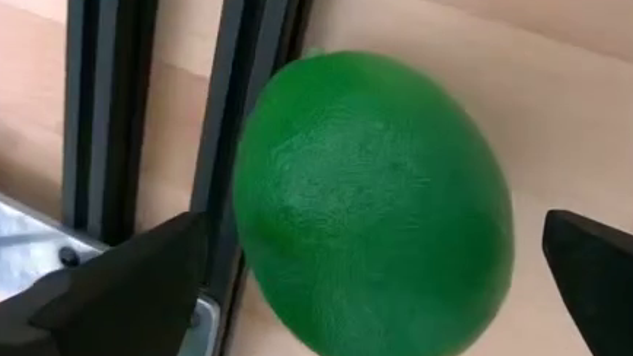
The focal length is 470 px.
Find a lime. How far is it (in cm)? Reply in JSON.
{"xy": [368, 228], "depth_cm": 9.6}
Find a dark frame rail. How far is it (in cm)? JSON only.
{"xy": [260, 59], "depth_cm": 13.7}
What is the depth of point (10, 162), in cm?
19.8
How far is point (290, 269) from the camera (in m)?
0.103
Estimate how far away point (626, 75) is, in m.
0.123
